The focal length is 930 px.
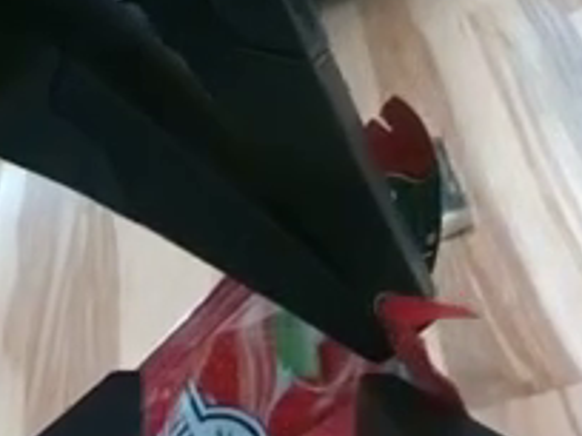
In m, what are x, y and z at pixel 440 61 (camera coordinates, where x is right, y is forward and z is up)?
(0.067, 0.441, 0.072)

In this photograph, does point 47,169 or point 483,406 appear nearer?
point 47,169

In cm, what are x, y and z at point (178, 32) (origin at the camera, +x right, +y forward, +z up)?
(-1.3, 10.2, 2.0)

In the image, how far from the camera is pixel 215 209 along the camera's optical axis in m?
0.110

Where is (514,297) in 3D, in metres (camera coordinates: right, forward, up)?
(0.076, 0.335, -0.028)

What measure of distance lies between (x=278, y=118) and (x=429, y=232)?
2.6 cm

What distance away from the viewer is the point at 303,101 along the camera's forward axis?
106 millimetres

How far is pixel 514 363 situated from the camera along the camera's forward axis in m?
0.317

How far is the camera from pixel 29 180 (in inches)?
20.24

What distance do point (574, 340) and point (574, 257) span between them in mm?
35

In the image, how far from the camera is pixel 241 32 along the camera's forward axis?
0.102m

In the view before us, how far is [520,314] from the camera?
1.080 feet

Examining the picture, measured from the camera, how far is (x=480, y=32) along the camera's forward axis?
0.445 meters

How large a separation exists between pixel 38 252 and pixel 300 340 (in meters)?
0.359

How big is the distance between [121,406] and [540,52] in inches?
14.18

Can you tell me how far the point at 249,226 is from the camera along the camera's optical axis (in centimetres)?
11.0

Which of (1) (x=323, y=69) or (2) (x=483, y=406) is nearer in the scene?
(1) (x=323, y=69)

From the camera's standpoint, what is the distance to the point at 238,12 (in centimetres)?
10.1

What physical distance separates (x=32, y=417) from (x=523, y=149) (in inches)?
9.01
